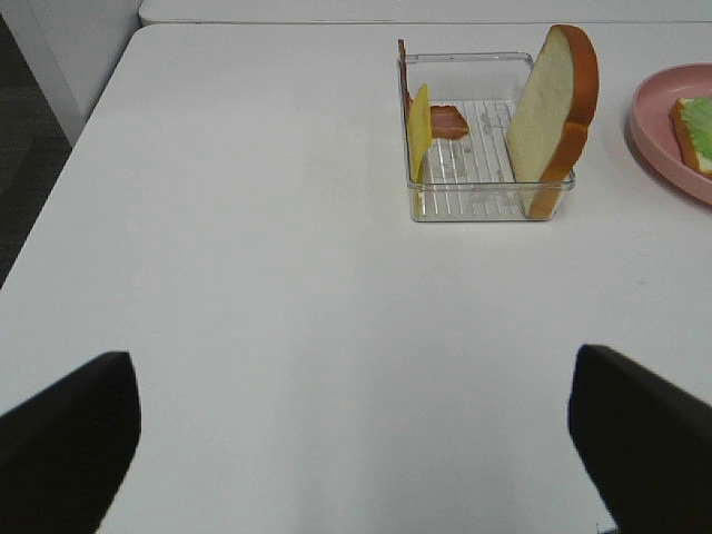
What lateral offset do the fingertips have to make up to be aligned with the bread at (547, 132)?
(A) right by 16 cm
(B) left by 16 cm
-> (A) right by 16 cm
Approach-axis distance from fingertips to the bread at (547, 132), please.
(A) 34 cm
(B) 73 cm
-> (A) 34 cm
